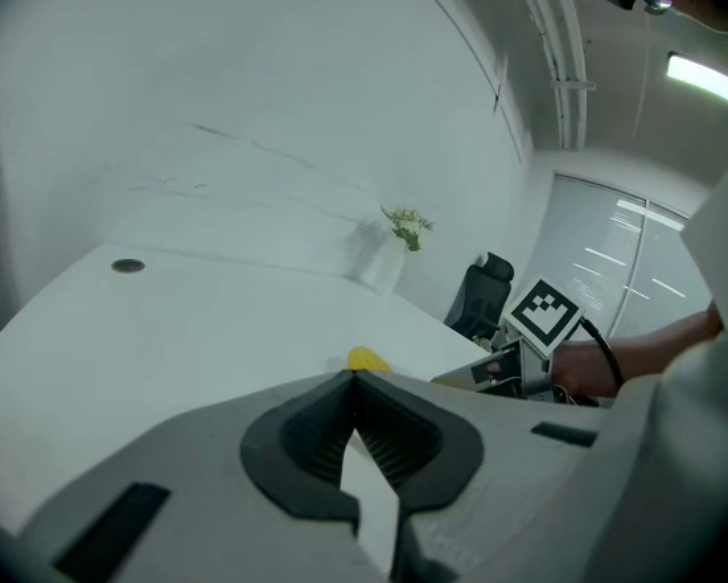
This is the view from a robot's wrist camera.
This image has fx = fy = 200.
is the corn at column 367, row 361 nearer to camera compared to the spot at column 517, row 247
Yep

